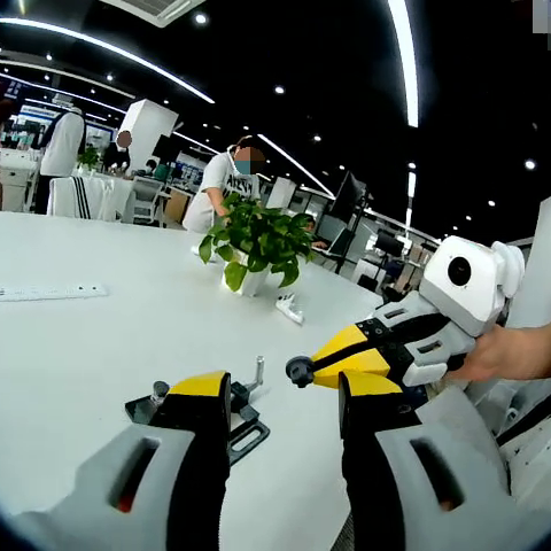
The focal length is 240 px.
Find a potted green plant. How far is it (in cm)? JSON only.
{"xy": [258, 240], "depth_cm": 68.2}
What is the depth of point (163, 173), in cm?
346.5
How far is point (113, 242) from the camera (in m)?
0.692
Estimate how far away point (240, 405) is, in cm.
28.8
